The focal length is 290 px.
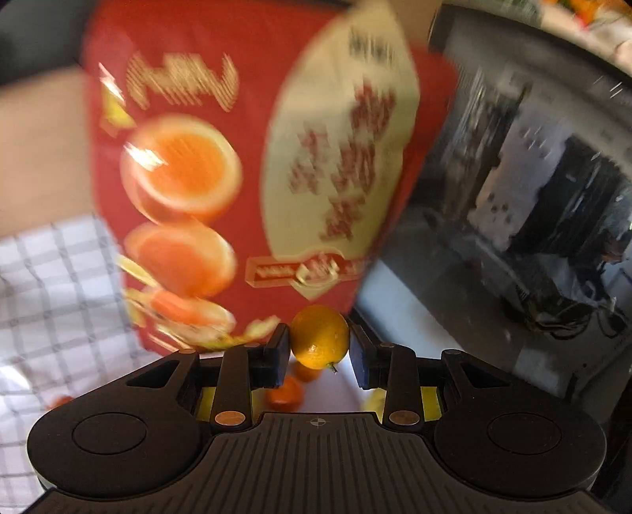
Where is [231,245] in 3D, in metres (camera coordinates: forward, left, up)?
(0.205, 0.061, 0.011)

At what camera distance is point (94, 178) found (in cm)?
15.5

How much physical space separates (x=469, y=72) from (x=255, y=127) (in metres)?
0.291

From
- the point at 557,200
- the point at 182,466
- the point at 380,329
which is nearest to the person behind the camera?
the point at 182,466

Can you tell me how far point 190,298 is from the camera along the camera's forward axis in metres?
0.228

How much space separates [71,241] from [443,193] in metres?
0.412

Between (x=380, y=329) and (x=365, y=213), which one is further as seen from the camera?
(x=380, y=329)

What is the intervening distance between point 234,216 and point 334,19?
0.148 m

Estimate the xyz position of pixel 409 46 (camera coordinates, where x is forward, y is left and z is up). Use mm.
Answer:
(162, -66, 153)

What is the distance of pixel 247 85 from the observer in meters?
0.148

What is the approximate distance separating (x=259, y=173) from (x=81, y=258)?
0.719 feet

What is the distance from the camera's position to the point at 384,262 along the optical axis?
1.133 feet

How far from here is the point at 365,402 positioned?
0.307m

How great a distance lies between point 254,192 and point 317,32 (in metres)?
0.113

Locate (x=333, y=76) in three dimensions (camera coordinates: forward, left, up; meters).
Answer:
(0.159, -0.011, 0.116)

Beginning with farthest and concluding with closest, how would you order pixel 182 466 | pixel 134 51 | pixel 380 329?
pixel 380 329
pixel 134 51
pixel 182 466

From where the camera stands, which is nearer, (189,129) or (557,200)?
(189,129)

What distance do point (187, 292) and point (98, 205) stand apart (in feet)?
0.331

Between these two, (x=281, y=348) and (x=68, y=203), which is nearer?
(x=281, y=348)

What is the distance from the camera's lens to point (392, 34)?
0.507 feet

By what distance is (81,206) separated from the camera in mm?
208

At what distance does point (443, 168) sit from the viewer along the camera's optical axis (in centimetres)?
33.3

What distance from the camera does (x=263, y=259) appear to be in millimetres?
222
